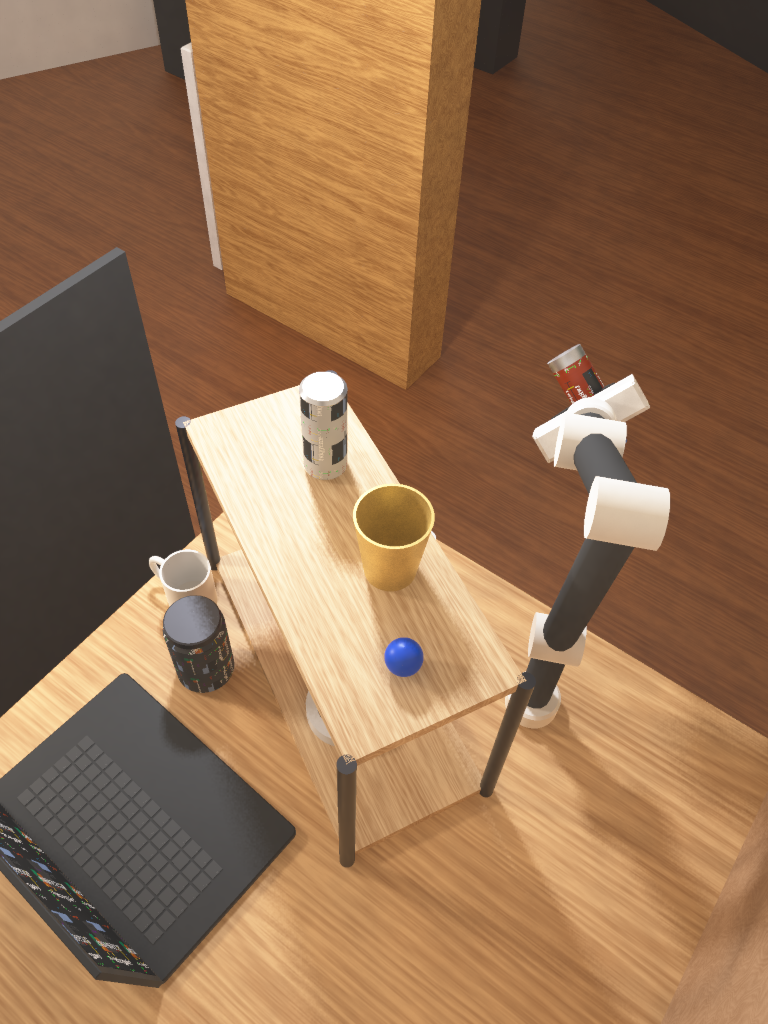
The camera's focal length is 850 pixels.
the laptop located at column 132, row 836 distance to camera:
107.3 centimeters.
the jar located at column 198, row 643 distance to camera:
109.7 centimeters.
the cup located at column 395, row 527 distance to camera:
94.1 centimeters.
the mug located at column 184, row 575 distance to camera:
129.5 centimeters.
the spot at pixel column 144, row 345 distance to camera:
156.3 centimeters.
the spot at pixel column 181, row 419 distance to camera:
107.8 centimeters.
the spot at pixel column 181, row 419 to the jar located at column 198, row 643 straight line:
28.7 centimeters.
the spot at pixel column 700, row 89 vs the spot at pixel column 462, row 772 farther:
The spot at pixel column 700, row 89.
